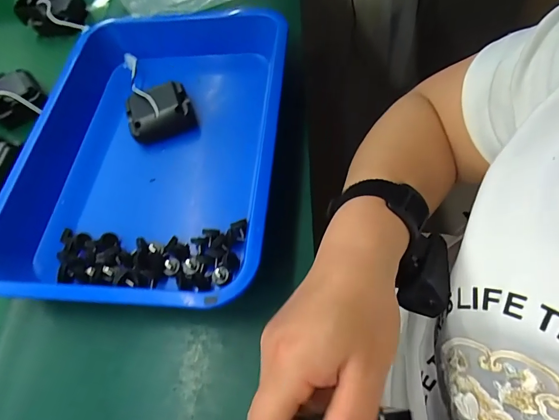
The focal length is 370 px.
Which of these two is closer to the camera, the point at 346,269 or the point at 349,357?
the point at 349,357

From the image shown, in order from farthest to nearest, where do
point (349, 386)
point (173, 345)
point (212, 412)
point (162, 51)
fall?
point (162, 51) → point (173, 345) → point (212, 412) → point (349, 386)

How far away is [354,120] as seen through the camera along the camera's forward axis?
1.214m

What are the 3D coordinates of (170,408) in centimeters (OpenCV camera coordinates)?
(-8.7, 15.8, 28.9)

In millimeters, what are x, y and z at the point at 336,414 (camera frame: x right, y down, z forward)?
(27, 97, 171)

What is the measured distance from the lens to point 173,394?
11.55 inches

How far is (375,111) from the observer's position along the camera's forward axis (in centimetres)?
119.9

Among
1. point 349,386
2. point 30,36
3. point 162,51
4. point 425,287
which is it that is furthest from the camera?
point 30,36

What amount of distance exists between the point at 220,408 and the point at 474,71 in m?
0.313

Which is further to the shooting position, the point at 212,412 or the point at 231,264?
the point at 231,264

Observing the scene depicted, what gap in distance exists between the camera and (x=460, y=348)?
227mm

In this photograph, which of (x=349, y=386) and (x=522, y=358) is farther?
(x=522, y=358)

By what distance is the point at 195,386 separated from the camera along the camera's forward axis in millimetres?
292

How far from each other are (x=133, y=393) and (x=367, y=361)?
0.738 ft

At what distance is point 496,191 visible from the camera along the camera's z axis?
0.225 m

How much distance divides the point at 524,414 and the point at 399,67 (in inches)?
42.34

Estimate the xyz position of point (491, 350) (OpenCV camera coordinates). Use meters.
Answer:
(0.121, 0.081, 0.209)

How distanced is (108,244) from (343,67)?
0.888m

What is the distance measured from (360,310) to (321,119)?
106.4 centimetres

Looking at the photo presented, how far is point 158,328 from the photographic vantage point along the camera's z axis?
1.066 ft

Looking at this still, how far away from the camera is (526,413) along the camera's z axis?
0.636ft

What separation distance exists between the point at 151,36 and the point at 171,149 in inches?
6.78

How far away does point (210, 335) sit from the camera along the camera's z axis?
0.309 metres
